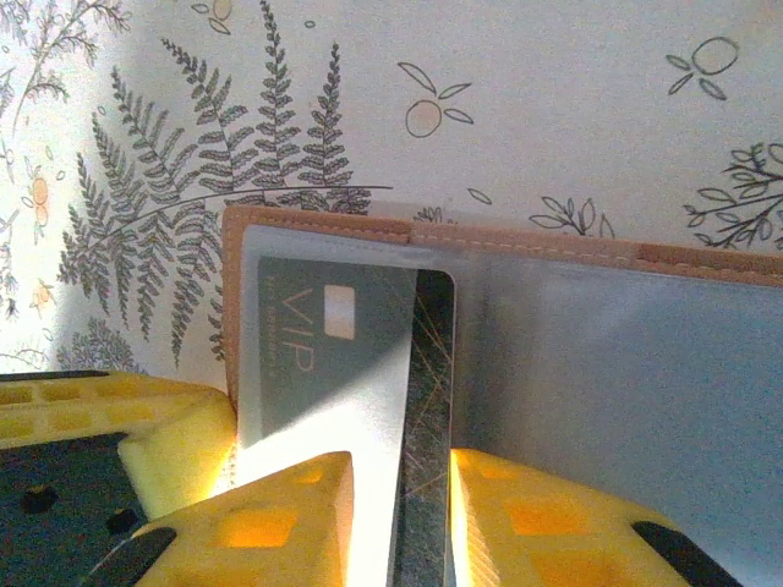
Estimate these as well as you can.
1. To aim at the card holder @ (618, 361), where should the TCP go, across and up or down? Roughly is fine.
right: 4 cm and up: 3 cm
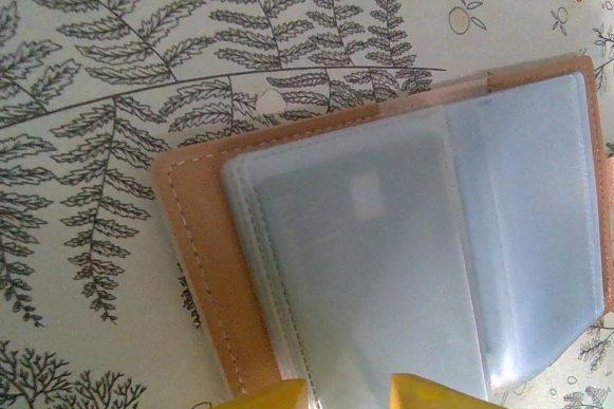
2. To aim at the fern-print cloth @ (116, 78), where should the TCP go, across and up or down? Roughly is fine.
left: 5 cm and up: 7 cm
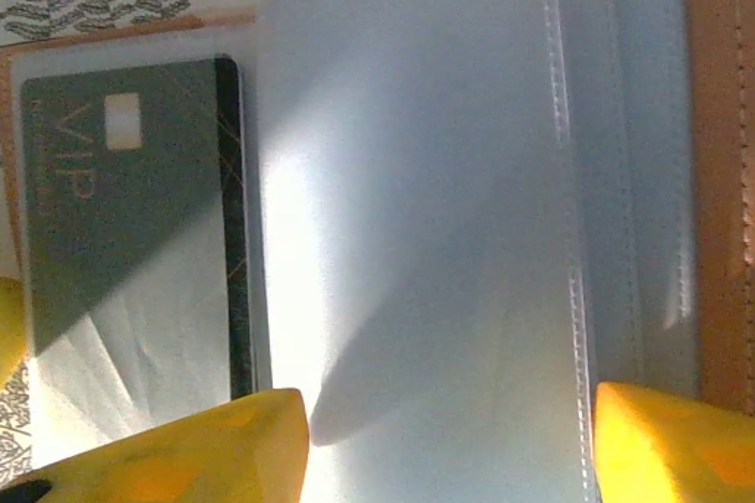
3. To aim at the thin credit card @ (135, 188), where should the TCP go, across and up or down? Roughly is fine.
left: 6 cm and up: 3 cm
